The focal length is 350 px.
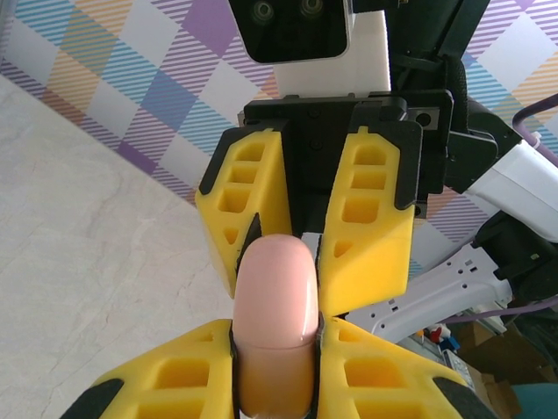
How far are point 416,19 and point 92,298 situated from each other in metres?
0.45

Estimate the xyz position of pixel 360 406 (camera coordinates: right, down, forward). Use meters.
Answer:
(0.013, 0.032, 0.056)

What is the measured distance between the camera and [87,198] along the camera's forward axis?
53.6 centimetres

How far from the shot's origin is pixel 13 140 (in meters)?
0.52

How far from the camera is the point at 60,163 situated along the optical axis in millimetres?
552

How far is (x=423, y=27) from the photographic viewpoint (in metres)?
0.18

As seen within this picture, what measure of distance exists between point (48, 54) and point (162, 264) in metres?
0.48

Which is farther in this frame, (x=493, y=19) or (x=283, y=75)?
(x=493, y=19)

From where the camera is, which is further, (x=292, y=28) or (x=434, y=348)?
(x=434, y=348)

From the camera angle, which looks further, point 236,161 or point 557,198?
point 557,198

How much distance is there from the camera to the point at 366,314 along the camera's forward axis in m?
0.47

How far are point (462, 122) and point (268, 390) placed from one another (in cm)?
21.3

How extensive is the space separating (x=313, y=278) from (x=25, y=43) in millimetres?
827

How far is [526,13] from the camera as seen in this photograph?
1.796 ft

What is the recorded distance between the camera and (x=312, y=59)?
0.14m

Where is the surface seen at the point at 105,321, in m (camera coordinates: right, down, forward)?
(-0.215, 0.138, 0.420)

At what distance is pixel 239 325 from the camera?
7.4 centimetres

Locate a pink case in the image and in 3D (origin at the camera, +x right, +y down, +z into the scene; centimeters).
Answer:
(277, 289), at (0.0, 1.8, 7.6)
